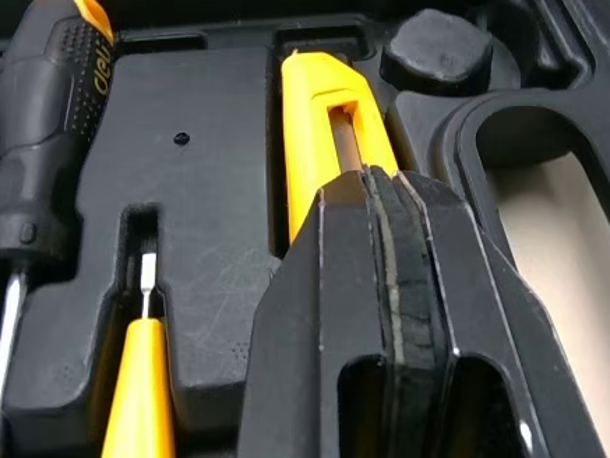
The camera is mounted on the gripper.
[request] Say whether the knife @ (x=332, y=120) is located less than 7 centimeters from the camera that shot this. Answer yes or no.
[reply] no
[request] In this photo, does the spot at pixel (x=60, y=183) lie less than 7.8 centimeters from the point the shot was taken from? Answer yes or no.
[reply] no
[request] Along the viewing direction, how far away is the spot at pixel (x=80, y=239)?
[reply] About 11.9 centimeters from the camera.
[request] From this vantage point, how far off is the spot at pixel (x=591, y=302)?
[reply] About 12.3 centimeters.
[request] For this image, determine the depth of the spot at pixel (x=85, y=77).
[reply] I'd estimate 13.6 centimeters.
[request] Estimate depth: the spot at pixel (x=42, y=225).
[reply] About 11.5 centimeters from the camera.
